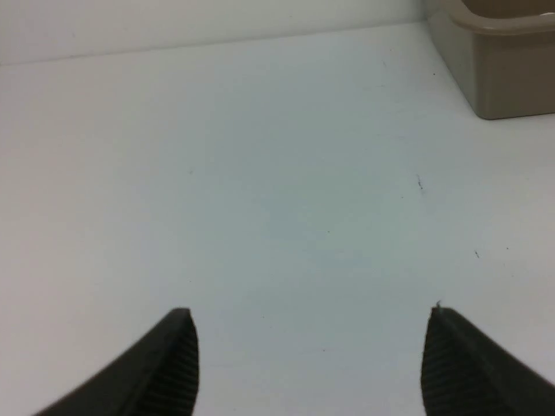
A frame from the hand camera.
What's the camera depth reading for the surface at (111, 134)?
[1] 434 mm
[2] 765 mm
[1] 434 mm

Need to know the nearer one: the surface at (158, 284) or the surface at (76, 386).
[1] the surface at (76, 386)
[2] the surface at (158, 284)
[1] the surface at (76, 386)

Find the depth of the surface at (122, 18).
[1] 363 mm
[2] 539 mm
[3] 244 mm
[4] 801 mm
[2] 539 mm

How far apart, point to point, are the surface at (465, 261) and the surface at (111, 134)?
[1] 294 mm
[2] 126 mm
[3] 192 mm
[4] 450 mm
[1] 294 mm

Distance from camera to the surface at (180, 53): does it exceed 900 mm?
[1] Yes
[2] No
[2] No

